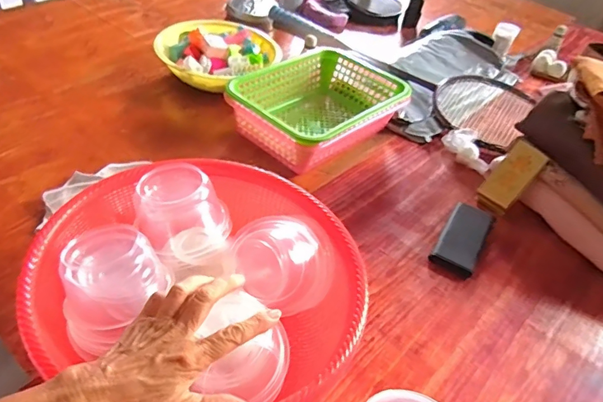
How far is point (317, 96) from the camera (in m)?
0.790
